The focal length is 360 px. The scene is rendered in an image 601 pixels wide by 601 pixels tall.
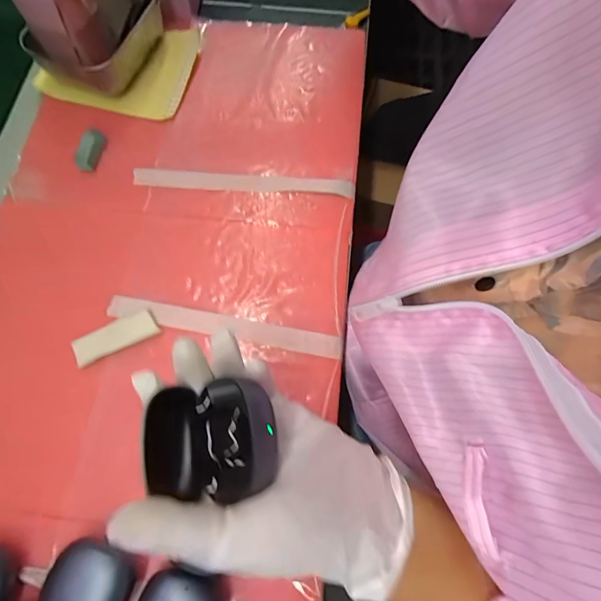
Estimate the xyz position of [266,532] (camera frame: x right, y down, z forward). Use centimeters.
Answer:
(-1.5, 9.9, 15.4)

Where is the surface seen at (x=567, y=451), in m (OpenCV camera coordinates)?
(0.111, 0.063, 0.150)

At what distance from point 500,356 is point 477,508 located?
0.072m

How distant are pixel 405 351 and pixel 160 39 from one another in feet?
1.429

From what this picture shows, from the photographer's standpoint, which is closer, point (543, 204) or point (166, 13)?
point (543, 204)

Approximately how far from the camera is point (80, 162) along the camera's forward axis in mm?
358

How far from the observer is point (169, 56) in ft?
1.325

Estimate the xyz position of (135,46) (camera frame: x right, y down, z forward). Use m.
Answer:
(-0.167, -0.257, 0.365)

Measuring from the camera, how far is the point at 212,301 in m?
0.324

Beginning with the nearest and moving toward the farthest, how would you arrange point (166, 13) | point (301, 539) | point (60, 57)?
1. point (301, 539)
2. point (60, 57)
3. point (166, 13)

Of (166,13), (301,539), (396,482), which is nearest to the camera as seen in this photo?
(301,539)

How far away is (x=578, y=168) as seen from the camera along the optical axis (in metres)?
0.180

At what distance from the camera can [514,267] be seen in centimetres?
19.9

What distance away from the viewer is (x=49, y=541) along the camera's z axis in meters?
0.268

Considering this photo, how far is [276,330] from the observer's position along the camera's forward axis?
0.318 m

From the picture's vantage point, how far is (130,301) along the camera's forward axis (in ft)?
1.055

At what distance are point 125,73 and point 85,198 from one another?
136 mm

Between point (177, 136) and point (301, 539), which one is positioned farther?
point (177, 136)

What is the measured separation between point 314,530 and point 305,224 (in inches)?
10.24

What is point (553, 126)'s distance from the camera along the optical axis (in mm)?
184

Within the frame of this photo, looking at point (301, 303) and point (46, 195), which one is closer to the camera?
point (301, 303)

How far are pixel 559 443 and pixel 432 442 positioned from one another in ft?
0.190

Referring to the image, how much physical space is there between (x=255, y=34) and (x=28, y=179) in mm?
295
